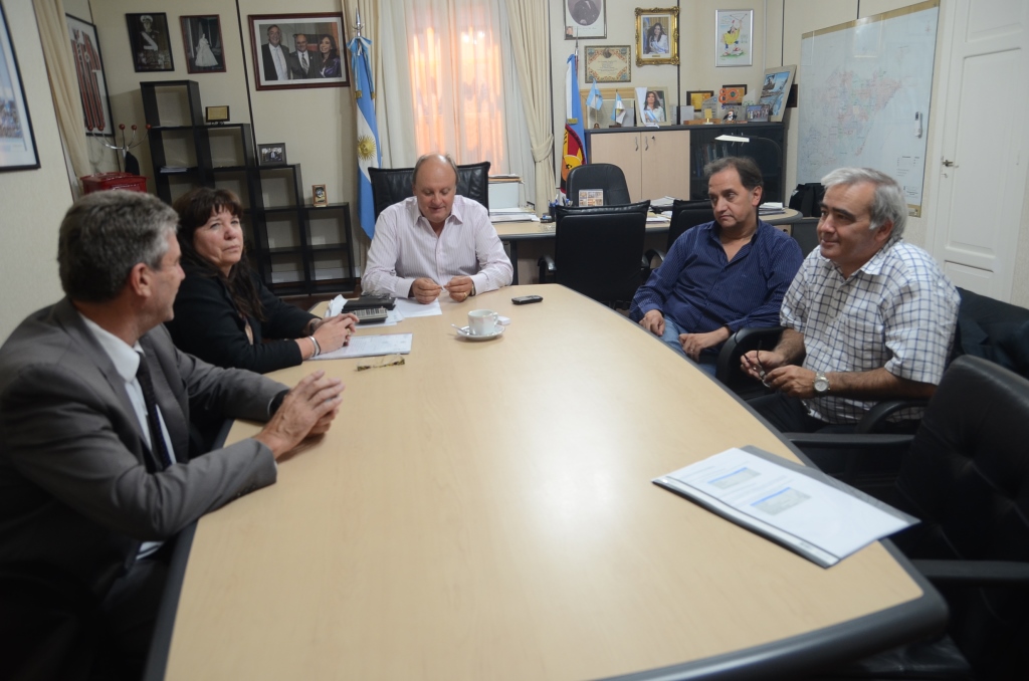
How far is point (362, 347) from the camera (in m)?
1.989
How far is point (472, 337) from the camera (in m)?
2.069
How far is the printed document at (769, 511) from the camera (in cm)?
105.6
